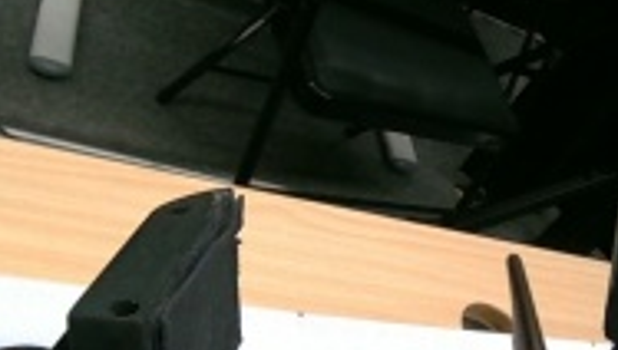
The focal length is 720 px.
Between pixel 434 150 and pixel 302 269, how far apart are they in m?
1.350

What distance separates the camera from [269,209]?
428 millimetres

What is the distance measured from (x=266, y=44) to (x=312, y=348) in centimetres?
137.2

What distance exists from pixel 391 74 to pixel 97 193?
2.288 feet

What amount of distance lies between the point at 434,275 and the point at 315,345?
0.133 meters

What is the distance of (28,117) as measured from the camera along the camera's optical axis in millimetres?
1276

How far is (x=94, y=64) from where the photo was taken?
143.9 centimetres

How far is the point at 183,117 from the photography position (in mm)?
1440

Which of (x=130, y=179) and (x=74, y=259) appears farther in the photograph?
(x=130, y=179)

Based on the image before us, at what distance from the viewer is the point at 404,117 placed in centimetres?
103.7

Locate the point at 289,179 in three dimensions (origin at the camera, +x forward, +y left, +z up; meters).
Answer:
(1.419, 0.035, -0.012)

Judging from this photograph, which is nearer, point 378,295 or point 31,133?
point 378,295

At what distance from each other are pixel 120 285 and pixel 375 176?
4.840ft

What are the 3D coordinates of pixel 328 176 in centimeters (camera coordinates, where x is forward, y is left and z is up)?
(148.1, -4.4, -0.5)

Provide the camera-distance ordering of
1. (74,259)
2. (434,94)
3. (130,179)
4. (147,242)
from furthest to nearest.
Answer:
(434,94), (130,179), (74,259), (147,242)

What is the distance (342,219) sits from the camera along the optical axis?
45.0 cm

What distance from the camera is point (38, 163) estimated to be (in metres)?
0.377

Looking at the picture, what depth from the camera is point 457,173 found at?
1.691m

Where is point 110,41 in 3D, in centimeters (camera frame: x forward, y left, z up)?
(151.0, 39.1, 26.3)

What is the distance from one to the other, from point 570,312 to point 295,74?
0.586 m

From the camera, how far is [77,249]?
0.350 metres

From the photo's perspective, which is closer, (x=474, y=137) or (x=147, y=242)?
(x=147, y=242)

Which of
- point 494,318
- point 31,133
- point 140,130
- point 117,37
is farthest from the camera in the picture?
point 117,37
